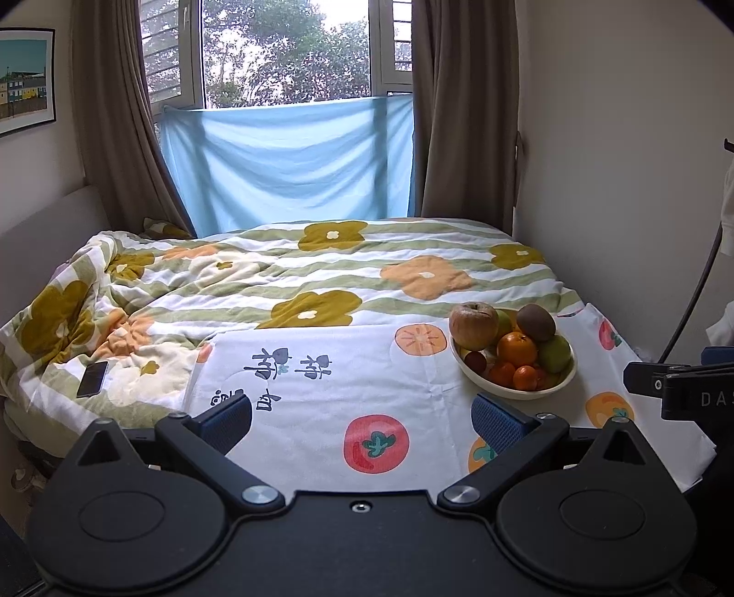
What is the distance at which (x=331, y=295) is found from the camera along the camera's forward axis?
0.980 m

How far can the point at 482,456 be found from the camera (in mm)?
349

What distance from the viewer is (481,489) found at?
0.063 m

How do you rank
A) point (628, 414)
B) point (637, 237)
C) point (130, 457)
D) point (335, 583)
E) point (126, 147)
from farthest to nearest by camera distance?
point (126, 147) → point (637, 237) → point (628, 414) → point (130, 457) → point (335, 583)

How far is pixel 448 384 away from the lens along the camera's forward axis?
1.470 ft

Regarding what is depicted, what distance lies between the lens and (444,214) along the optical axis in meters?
1.609

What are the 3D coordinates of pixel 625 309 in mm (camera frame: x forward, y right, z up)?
(874, 863, 29)

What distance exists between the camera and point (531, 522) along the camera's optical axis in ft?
0.162

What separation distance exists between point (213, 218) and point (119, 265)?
65.8 centimetres

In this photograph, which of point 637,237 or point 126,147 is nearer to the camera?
point 637,237

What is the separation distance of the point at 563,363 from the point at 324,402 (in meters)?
0.335

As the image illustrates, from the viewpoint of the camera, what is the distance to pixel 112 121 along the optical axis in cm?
113.2

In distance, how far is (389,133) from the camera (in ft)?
5.002

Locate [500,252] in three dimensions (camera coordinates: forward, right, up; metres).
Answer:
(1.202, 0.524, 0.249)

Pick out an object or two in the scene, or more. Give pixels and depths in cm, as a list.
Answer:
- phone (93,379): 68.4 cm

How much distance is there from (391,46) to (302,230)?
1.032 m

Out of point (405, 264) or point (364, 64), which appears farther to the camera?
point (364, 64)

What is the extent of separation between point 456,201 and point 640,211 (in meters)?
0.943
